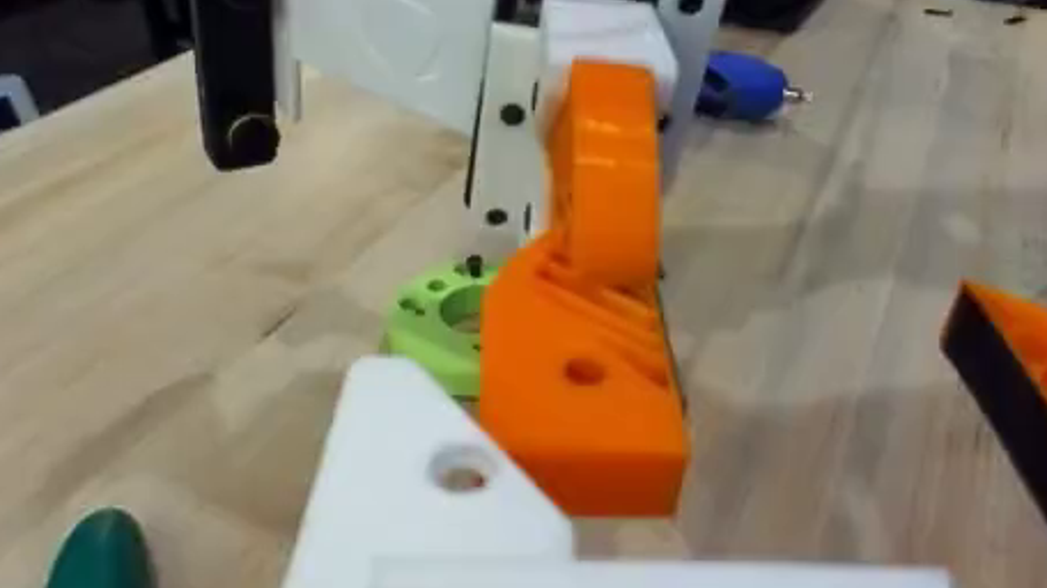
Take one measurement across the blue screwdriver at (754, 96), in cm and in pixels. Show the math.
Real size ≈ 4.5 cm
Edge pixels: (749, 120), (764, 60)
Size in pixels = √((764 − 749)² + (120 − 60)²) = 62 px
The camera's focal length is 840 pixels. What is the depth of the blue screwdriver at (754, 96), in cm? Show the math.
Depth = focal length × real size / size in pixels = 840 × 4.5 / 62 = 61.0 cm
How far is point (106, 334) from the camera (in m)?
0.430
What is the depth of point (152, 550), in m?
0.328
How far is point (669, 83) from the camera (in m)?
0.204
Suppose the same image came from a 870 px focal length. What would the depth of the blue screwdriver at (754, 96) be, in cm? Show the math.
Depth = focal length × real size / size in pixels = 870 × 4.5 / 62 = 63.1 cm
